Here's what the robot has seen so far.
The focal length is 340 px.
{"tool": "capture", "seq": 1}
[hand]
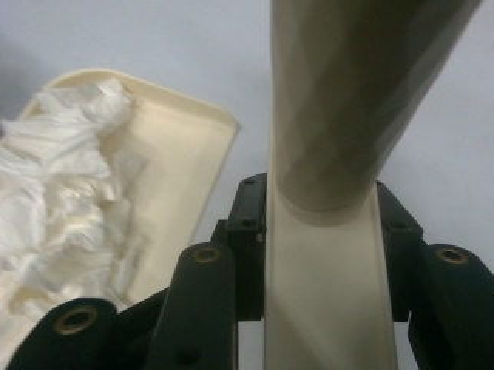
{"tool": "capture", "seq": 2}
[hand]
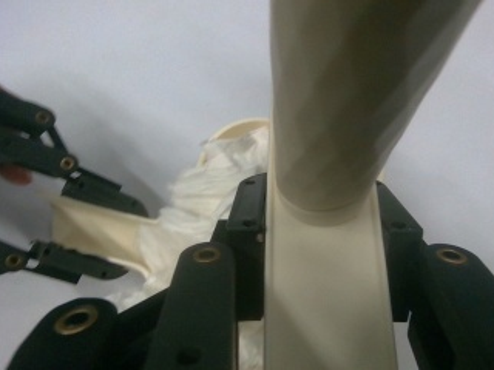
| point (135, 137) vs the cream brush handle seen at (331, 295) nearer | The cream brush handle seen at (331, 295). |
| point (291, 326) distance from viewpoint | 7 cm. |
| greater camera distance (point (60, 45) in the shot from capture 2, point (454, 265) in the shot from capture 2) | Point (60, 45) in the shot from capture 2. |
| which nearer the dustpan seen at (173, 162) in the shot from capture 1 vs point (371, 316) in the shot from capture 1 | Point (371, 316) in the shot from capture 1. |
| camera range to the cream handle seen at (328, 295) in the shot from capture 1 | 7 cm. |
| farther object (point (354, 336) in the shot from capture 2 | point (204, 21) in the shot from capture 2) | Point (204, 21) in the shot from capture 2. |
